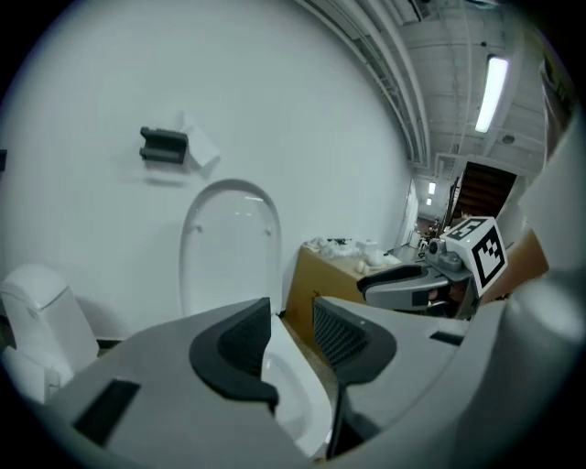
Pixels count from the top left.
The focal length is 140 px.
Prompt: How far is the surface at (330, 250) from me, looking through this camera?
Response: 92 cm.

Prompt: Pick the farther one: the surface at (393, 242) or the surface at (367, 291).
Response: The surface at (393, 242).

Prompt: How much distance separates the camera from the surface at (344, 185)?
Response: 113 cm.

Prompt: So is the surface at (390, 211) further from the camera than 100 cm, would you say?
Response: Yes.

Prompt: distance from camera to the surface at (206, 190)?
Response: 39 cm.

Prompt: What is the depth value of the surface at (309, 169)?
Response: 85 cm.

